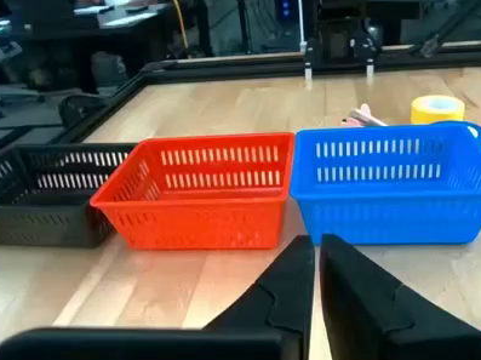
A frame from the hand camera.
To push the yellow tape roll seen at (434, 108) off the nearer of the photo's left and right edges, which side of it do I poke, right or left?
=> left
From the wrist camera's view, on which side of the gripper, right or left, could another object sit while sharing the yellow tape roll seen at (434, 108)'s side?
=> right
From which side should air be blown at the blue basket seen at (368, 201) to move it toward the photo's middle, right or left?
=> right
